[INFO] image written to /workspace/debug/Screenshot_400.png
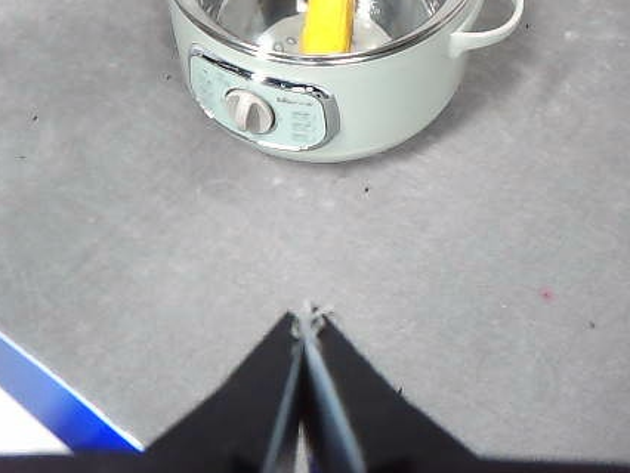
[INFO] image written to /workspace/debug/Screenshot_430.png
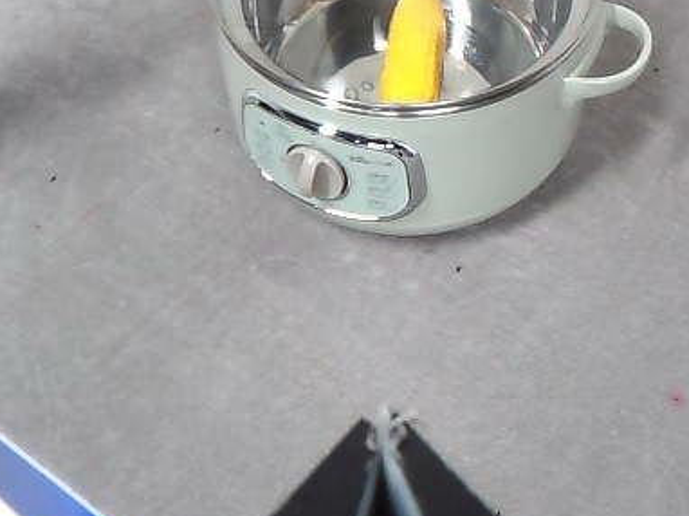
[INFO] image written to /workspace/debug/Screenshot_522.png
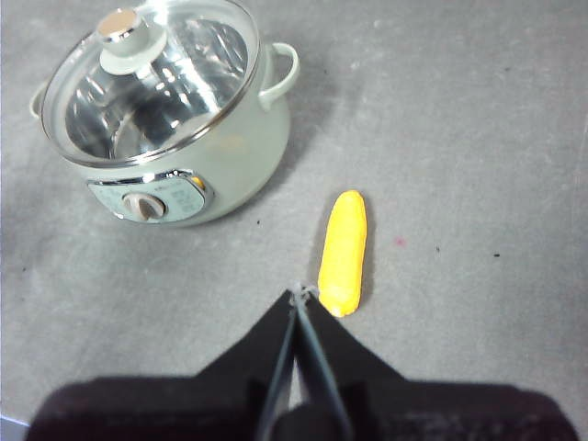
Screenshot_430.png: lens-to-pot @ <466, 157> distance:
46.7 cm
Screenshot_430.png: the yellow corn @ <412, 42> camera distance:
55.1 cm
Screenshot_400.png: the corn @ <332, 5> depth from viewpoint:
54.0 cm
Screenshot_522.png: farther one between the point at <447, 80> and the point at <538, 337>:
The point at <447, 80>
